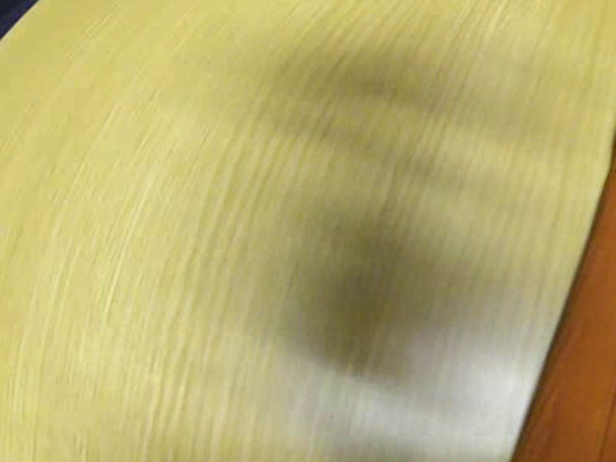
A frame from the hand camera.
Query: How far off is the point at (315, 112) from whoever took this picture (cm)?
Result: around 19.7 cm
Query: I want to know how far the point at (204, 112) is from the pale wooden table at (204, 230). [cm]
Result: around 6.0 cm
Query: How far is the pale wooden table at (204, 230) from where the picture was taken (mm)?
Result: around 188 mm
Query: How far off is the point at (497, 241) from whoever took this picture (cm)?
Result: around 16.3 cm
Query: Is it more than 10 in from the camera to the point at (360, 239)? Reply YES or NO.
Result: NO
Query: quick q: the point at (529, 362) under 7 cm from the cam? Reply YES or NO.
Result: NO
